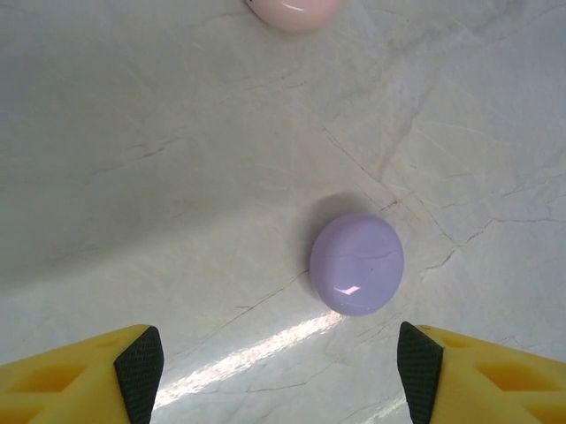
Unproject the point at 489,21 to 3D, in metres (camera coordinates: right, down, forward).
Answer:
(0.130, -0.118, 0.212)

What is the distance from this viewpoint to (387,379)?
0.635 ft

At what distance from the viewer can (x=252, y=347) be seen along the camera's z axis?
0.16m

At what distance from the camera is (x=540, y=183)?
241 millimetres

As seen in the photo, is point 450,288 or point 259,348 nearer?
point 259,348

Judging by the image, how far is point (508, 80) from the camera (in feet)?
0.73

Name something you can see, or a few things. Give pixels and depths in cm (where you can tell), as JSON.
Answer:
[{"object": "pink case", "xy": [294, 11]}, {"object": "lilac case", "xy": [355, 263], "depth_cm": 15.9}]

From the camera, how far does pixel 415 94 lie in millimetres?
191

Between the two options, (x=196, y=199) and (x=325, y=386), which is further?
(x=325, y=386)

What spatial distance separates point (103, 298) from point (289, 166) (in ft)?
0.32

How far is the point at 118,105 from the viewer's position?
13.3 centimetres

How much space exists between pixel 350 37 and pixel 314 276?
0.392 feet

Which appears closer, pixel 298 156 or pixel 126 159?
pixel 126 159

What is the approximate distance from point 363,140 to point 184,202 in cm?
9.5

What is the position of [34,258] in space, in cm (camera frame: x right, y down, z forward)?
(-8.8, 1.6, 12.5)

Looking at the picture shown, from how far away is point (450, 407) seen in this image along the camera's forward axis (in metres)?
0.07

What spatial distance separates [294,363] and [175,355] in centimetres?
5.8

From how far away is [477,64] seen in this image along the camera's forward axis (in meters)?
0.21
